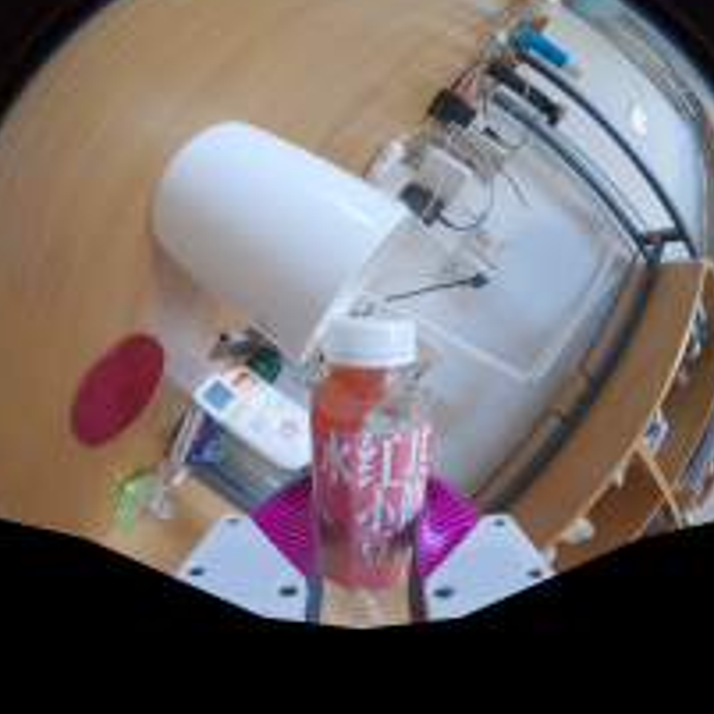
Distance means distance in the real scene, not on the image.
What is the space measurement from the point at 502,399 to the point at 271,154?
58.7 centimetres

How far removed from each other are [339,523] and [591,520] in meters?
0.741

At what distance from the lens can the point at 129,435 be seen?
0.624ft

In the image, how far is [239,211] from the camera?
0.089m

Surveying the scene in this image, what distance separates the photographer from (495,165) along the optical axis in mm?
354

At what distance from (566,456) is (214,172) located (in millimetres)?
580

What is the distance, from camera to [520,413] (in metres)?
0.564

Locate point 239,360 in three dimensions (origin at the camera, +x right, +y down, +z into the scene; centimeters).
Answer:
(-14.8, 0.5, 37.5)

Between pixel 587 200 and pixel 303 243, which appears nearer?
pixel 303 243

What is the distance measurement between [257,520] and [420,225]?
516 mm

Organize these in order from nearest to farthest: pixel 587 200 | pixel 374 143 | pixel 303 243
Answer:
1. pixel 303 243
2. pixel 374 143
3. pixel 587 200

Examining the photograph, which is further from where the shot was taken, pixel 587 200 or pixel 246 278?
pixel 587 200

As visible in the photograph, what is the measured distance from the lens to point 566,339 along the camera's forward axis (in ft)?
1.436

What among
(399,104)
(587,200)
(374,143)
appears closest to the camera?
(399,104)

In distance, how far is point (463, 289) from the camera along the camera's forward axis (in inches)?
20.58

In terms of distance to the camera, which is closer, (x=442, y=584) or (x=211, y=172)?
(x=442, y=584)

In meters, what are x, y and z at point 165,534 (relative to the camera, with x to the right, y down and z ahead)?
(-0.237, 0.221, 0.277)

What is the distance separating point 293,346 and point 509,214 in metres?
0.557

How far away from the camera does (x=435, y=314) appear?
534mm

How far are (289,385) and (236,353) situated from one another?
232mm

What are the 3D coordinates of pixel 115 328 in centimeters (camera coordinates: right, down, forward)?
(-12.1, -1.3, 11.9)

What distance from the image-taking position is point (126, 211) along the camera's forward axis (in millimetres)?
82

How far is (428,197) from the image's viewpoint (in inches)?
15.83
